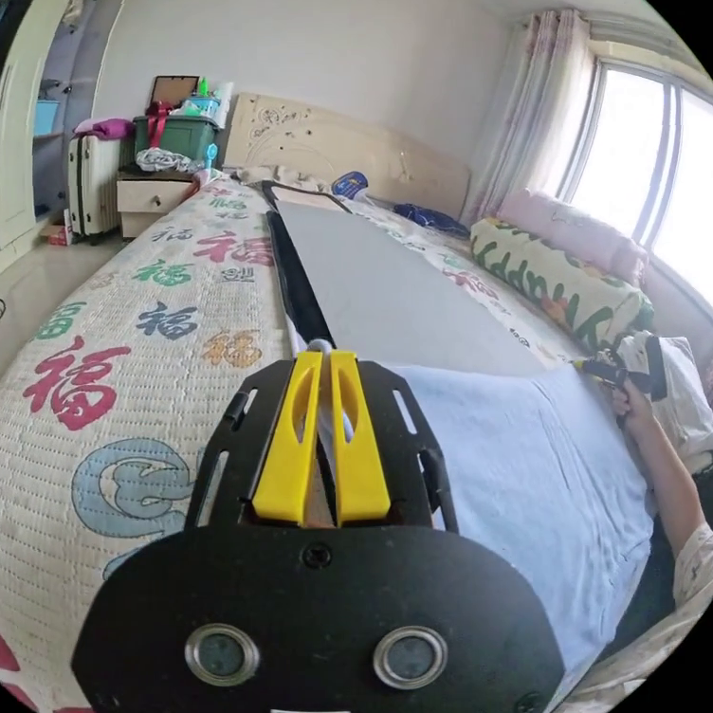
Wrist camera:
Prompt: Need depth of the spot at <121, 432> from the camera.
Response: About 17.3 cm.

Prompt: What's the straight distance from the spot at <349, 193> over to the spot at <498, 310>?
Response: approx 161.3 cm

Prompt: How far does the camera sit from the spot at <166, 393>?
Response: 22.3 cm, roughly.

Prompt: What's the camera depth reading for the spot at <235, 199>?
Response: The camera is 97.5 cm from the spot at <235, 199>.

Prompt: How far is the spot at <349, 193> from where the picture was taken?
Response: 181.7 cm from the camera.

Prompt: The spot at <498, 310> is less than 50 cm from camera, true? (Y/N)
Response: N

